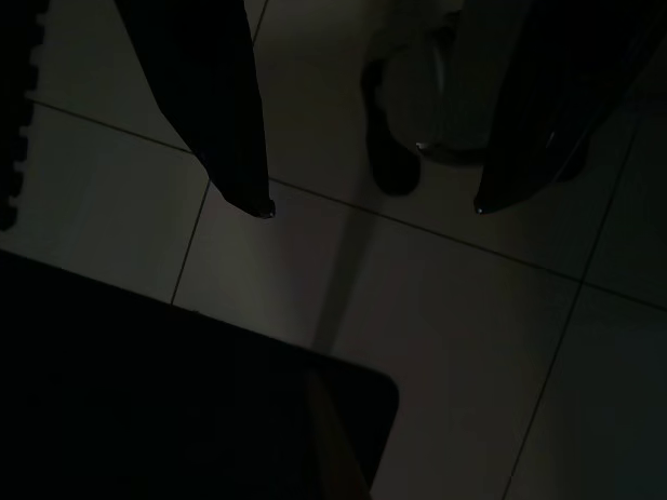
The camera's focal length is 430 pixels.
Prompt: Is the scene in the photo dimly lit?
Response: Yes, the scene is dimly lit.

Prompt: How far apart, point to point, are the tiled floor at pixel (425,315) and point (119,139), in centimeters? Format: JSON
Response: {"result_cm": 54.1}

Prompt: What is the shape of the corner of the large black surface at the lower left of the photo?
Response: The corner is rounded.

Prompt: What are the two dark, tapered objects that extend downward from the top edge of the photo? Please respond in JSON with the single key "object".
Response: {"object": "gripper fingers"}

